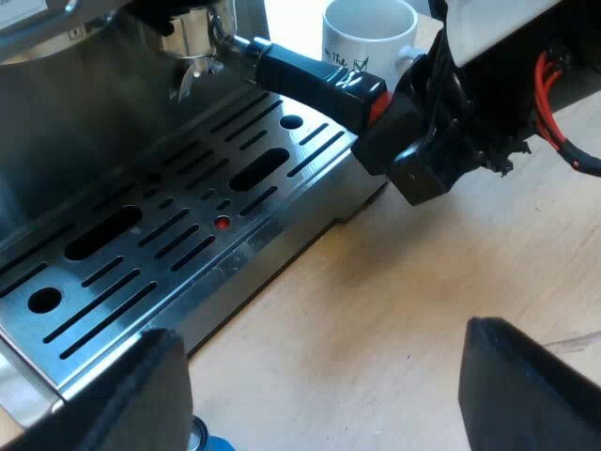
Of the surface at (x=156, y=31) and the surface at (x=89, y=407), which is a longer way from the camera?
The surface at (x=156, y=31) is the more distant one.
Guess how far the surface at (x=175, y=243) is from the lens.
About 37.0 centimetres from the camera.
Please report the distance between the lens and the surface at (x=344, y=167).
About 41.9 centimetres from the camera.
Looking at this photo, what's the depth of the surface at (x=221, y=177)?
Its depth is about 40.9 centimetres.
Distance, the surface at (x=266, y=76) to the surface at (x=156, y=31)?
Around 6.7 centimetres, point to point.
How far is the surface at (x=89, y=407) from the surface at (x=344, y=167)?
~34.8 centimetres
